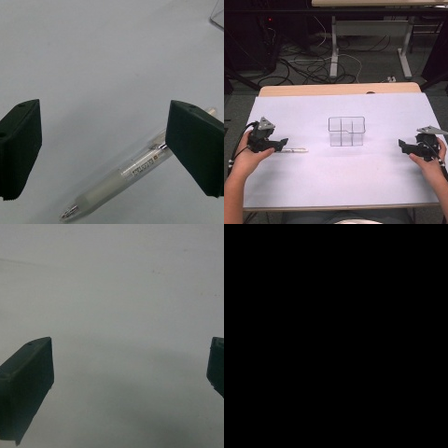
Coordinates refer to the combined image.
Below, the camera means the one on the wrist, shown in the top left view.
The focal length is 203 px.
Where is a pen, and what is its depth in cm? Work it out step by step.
Pixel: (127, 172)
Opposite edges: (111, 173), (123, 189)
Span in the image = sqrt((123 - 111)**2 + (189 - 173)**2) = 20 px
True span ~ 1.6 cm
Distance = focal length * true span / span in the image = 203 * 1.6 / 20 = 16.2 cm
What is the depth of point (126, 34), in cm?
22.7
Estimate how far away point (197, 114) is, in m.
0.09
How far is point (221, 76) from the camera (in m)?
0.19
